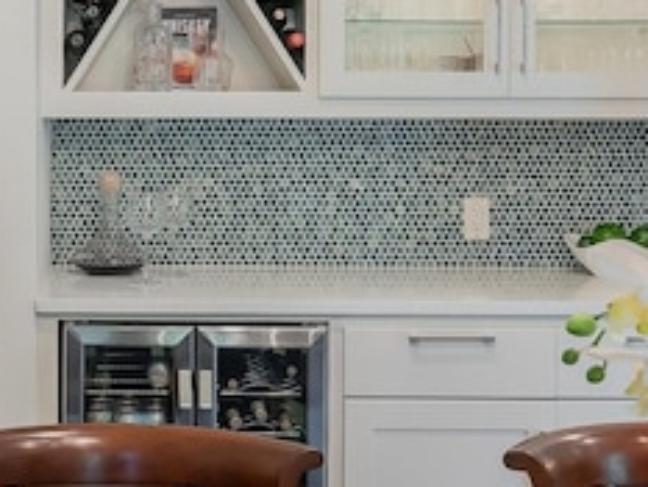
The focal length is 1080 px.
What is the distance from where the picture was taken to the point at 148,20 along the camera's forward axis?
275 centimetres

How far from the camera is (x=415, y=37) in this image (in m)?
2.77

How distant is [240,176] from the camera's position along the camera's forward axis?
297cm

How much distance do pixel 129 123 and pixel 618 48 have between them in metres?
1.27

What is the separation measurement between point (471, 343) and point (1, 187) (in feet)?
3.58

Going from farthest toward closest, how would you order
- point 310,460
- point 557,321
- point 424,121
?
point 424,121 → point 557,321 → point 310,460

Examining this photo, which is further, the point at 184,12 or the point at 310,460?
the point at 184,12

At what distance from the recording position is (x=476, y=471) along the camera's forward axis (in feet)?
8.28

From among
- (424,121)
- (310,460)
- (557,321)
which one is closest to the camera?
(310,460)

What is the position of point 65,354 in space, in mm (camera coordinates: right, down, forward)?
(-572, 247, 2379)

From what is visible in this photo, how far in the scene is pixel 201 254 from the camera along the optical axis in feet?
9.73

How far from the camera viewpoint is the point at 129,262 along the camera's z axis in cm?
271

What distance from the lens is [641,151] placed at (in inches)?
122

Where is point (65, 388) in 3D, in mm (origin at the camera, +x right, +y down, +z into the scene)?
(-575, 322, 2393)

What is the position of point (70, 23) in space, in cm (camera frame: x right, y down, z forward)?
(-63, -55, 263)

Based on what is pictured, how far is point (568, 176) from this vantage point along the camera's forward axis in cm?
309

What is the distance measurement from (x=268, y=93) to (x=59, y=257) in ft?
2.39

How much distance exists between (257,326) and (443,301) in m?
0.42

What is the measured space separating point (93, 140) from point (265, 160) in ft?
1.56

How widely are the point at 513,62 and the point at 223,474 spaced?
1.58 m

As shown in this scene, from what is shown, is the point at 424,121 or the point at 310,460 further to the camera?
the point at 424,121

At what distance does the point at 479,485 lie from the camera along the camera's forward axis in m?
2.52

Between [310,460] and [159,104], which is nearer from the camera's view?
[310,460]
